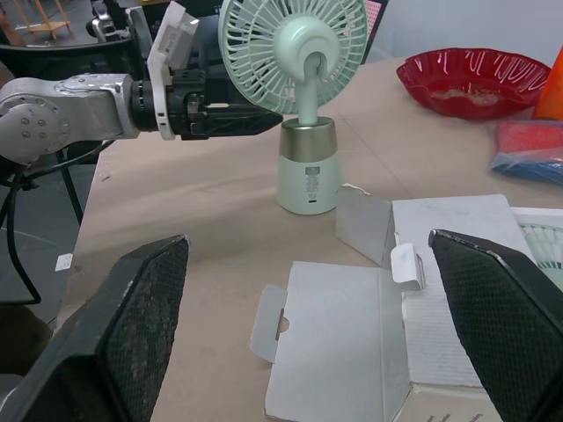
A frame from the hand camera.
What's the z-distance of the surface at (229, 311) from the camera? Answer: 303 millimetres
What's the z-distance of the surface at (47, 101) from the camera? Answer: 290 millimetres
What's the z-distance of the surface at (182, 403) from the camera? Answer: 249 millimetres
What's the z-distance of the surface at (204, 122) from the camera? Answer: 320 millimetres
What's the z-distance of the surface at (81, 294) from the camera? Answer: 332 millimetres
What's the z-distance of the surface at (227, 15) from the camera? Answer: 292 millimetres
